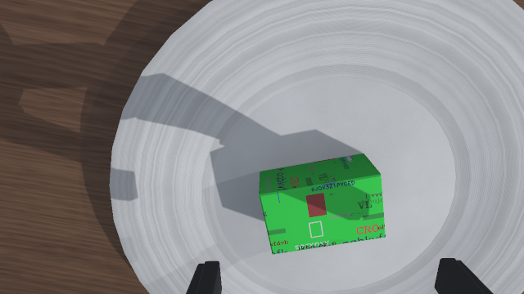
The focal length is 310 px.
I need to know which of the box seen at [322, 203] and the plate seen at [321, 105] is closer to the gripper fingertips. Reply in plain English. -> Between the box seen at [322, 203] and the plate seen at [321, 105], the end effector is closest to the box.
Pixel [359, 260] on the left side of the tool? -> No
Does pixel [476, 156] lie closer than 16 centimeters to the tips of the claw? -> Yes
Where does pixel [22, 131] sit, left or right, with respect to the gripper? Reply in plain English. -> To grasp pixel [22, 131], the jaws have to slide left.
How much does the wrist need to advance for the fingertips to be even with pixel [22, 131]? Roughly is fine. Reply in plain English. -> The fingertips would draw level with pixel [22, 131] after a forward move of 7 centimeters.
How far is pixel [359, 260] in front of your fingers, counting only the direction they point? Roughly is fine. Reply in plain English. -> Ignoring sideways offset, pixel [359, 260] is ahead of the fingertips along the approach axis by 6 centimeters.
